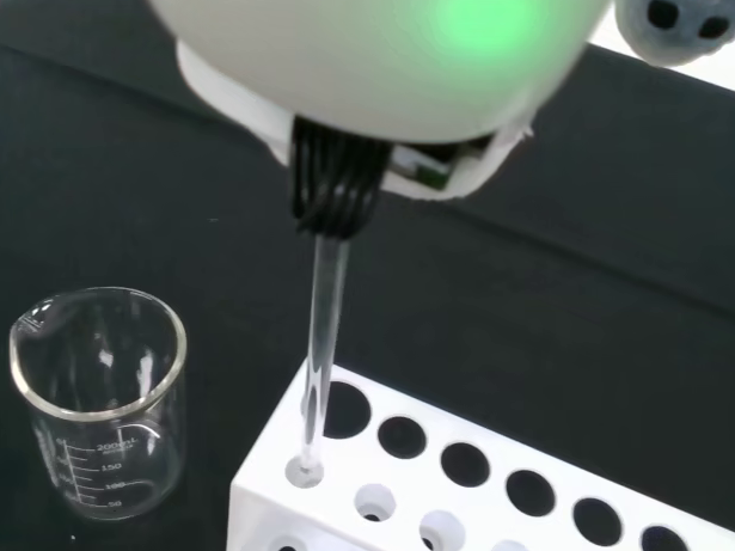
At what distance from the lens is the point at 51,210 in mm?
482

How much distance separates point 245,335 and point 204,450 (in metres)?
0.08

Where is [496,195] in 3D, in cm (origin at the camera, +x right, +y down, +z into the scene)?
(10.0, -6.2, 56.6)

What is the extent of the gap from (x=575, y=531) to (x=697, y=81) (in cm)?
59.6

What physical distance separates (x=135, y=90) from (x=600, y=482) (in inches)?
18.07

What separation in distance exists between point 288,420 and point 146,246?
21.5 cm

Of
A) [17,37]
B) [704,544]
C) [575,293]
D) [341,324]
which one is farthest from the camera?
[17,37]

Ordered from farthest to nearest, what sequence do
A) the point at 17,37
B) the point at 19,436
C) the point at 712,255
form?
the point at 17,37
the point at 712,255
the point at 19,436

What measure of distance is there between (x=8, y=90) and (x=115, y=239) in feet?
0.59

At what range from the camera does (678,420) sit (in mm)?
445

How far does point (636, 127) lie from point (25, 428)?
550 millimetres

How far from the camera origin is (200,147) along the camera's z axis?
0.55m

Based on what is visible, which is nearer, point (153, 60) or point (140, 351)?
point (140, 351)

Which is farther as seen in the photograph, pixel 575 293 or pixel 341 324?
pixel 575 293

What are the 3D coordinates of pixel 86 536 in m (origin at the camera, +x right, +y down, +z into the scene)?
(-0.131, 0.122, 0.345)

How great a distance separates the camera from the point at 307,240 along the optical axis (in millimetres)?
500

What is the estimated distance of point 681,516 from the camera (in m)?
0.30

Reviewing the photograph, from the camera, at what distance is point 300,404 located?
1.019ft

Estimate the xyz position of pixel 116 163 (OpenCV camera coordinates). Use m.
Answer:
(-0.178, -0.080, 0.523)

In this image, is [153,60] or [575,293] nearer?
[575,293]

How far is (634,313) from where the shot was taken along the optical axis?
0.50m

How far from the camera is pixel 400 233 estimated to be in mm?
520

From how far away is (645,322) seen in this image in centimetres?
49.7
